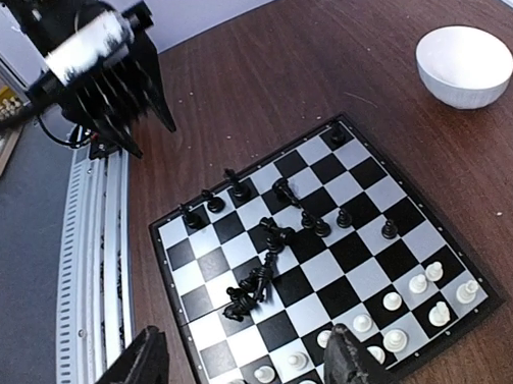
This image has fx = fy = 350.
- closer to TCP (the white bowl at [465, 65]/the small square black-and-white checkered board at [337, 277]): small square black-and-white checkered board
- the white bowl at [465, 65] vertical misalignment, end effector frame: up 1.9 inches
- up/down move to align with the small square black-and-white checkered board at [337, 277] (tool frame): down 5.2 inches
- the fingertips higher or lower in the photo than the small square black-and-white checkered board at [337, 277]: lower
